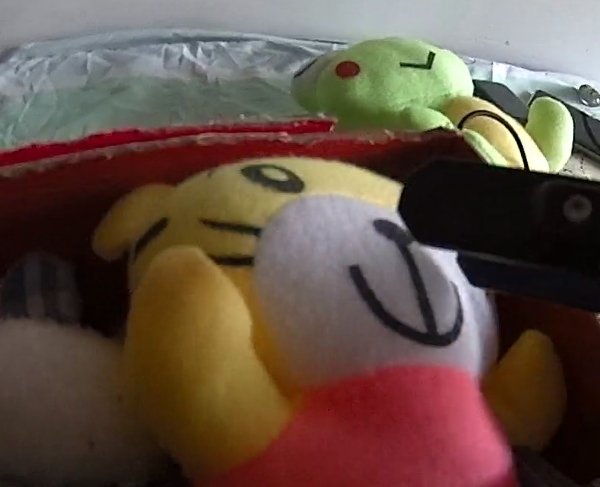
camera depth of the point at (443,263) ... 139 millimetres
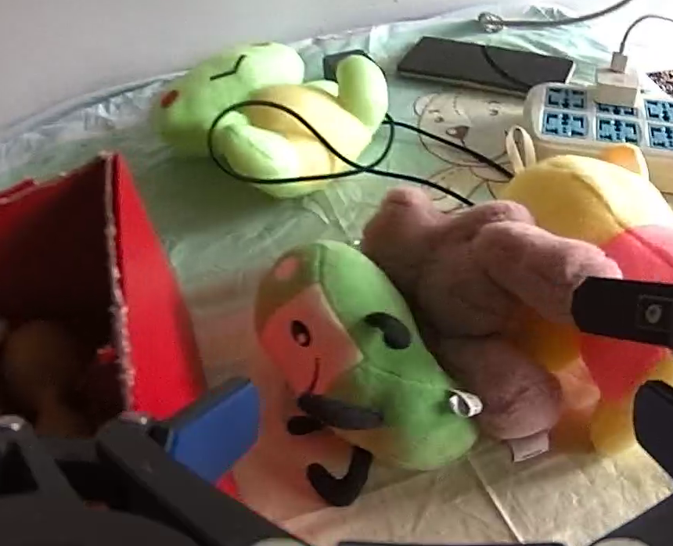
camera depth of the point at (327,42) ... 582 millimetres
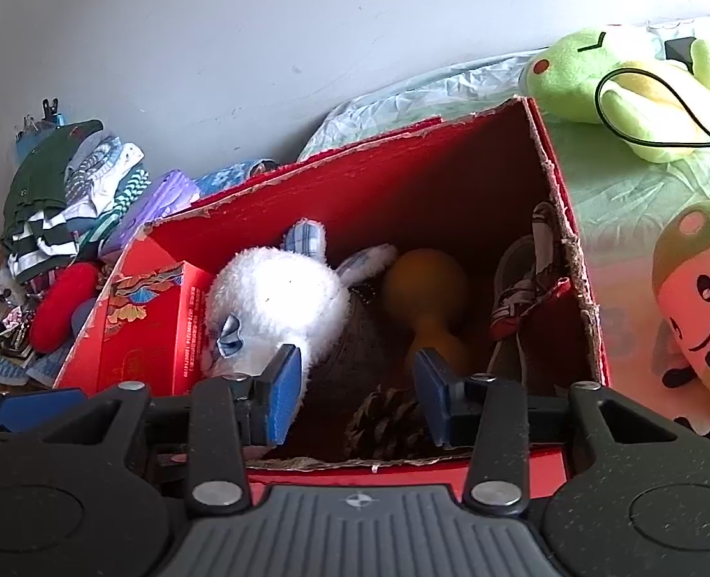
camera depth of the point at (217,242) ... 341 millimetres
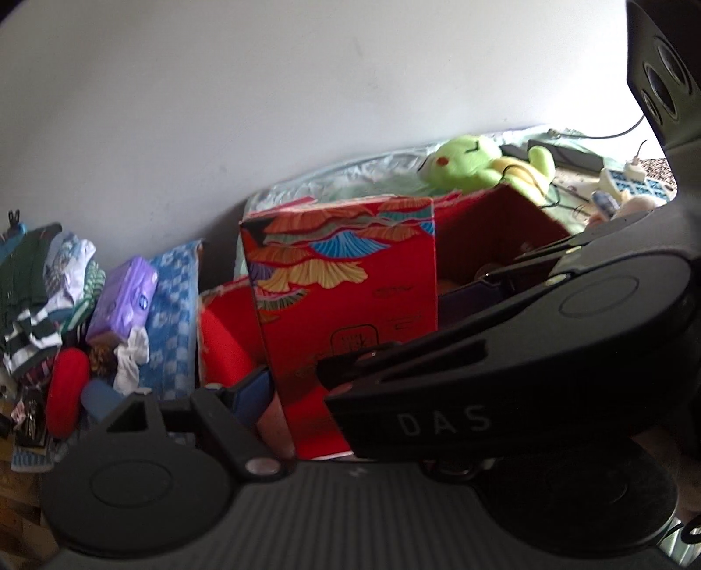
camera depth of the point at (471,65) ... 483 millimetres
